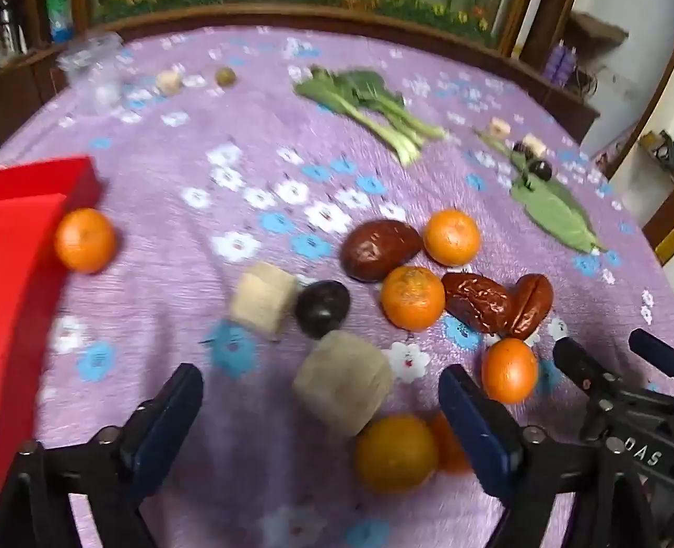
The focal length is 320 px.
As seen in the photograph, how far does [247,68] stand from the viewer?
350 millimetres

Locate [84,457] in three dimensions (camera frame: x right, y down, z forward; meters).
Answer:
(-0.062, 0.046, 0.051)

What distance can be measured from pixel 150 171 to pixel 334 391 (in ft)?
0.677

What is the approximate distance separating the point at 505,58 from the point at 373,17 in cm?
61.9

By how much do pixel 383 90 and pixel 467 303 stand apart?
10.53 inches

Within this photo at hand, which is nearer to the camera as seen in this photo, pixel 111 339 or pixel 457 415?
pixel 457 415

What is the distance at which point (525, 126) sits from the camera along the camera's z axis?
41.5cm

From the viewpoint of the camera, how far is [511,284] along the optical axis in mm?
199

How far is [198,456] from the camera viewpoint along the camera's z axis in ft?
0.358

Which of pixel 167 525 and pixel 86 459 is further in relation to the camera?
pixel 167 525

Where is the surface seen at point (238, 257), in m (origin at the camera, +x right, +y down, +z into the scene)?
(-0.055, -0.009, 0.173)

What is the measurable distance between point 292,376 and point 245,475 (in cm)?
5.0

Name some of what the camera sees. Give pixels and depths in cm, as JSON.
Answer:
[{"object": "worktop", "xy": [197, 161], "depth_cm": 21.9}, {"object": "orange", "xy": [395, 453], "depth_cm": 10.2}]

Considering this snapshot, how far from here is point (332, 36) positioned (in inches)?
19.40

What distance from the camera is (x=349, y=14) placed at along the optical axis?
2.959 ft

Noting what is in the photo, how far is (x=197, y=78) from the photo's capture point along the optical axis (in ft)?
1.046

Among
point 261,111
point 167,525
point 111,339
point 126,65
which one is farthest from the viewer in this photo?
point 126,65

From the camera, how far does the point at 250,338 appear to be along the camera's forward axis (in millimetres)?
147
